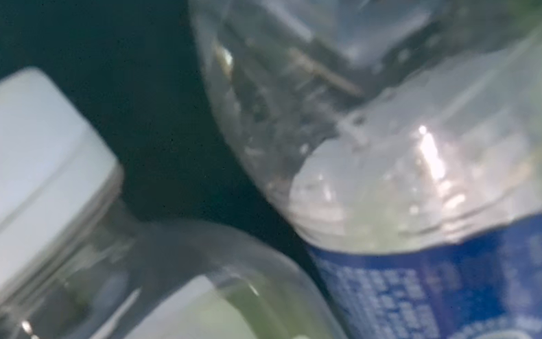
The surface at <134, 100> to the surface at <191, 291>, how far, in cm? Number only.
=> 4.4
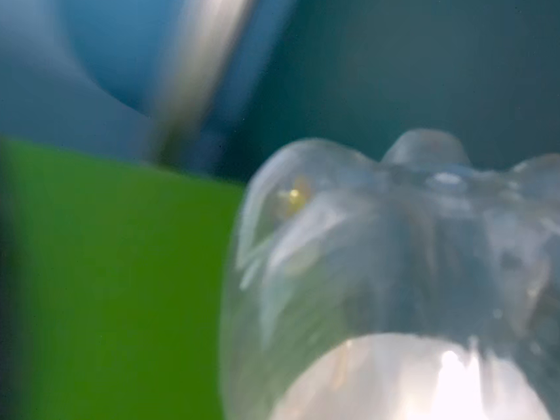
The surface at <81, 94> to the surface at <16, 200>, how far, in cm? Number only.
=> 21.5
